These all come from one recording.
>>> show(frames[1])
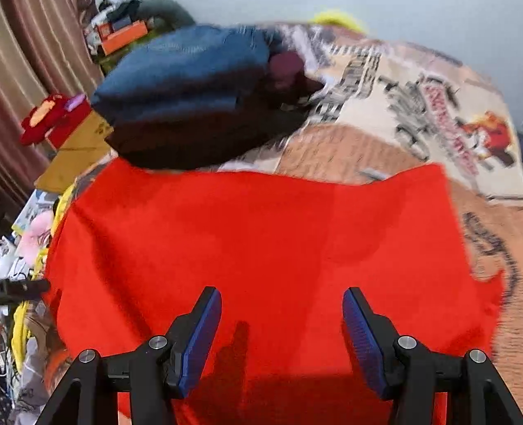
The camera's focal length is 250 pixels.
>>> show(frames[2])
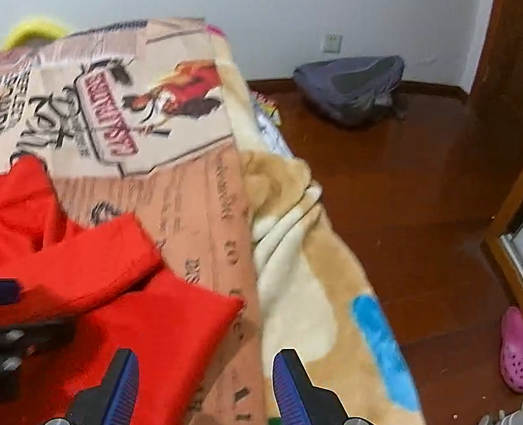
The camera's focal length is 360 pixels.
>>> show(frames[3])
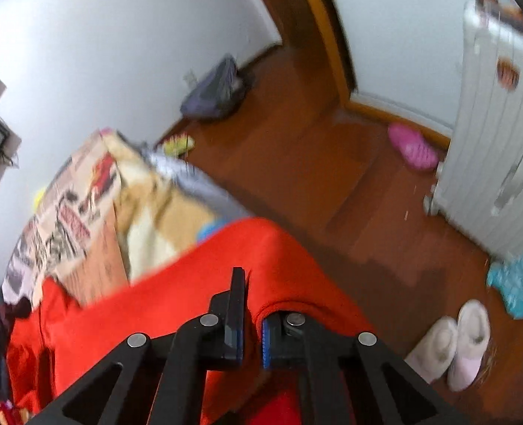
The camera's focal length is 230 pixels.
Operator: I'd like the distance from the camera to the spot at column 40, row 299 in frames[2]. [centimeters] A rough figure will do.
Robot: 19
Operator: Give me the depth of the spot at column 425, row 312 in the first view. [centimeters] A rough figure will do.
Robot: 13
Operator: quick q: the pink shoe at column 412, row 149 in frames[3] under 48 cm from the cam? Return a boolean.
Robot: false
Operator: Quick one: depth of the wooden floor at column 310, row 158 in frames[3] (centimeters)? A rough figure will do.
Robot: 90
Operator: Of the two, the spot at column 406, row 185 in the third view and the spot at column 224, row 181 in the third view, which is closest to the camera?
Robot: spot at column 406, row 185 in the third view
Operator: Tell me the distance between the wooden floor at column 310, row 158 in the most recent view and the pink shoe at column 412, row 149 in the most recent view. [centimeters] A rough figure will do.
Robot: 41
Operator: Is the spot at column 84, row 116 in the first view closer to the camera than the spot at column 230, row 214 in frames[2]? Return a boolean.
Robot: false
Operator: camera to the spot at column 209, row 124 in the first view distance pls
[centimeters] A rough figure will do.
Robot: 29
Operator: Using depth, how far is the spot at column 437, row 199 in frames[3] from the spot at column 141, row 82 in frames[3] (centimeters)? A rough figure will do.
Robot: 159
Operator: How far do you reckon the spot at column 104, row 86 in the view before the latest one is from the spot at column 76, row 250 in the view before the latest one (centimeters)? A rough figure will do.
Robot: 43
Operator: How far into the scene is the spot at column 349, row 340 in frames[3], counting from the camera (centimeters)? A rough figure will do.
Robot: 7
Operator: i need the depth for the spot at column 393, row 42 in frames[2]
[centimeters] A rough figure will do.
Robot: 153
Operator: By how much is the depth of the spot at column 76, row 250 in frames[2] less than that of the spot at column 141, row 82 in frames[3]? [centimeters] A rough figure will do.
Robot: 89
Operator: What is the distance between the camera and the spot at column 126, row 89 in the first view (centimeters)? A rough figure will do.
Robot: 25
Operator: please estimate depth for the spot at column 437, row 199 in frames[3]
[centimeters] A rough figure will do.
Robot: 53
